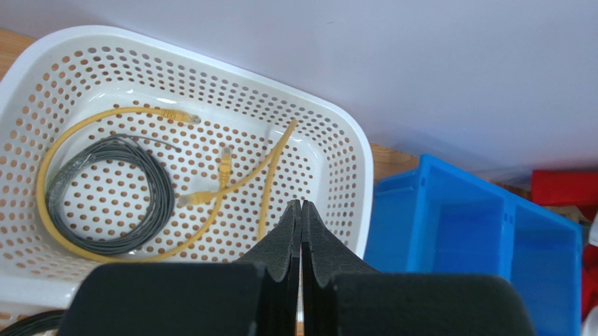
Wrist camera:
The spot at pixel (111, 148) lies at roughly 329 mm from the camera.
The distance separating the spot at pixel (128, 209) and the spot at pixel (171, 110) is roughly 123 mm.
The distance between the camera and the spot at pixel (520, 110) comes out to 318 mm.
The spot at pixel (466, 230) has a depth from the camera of 440 mm.
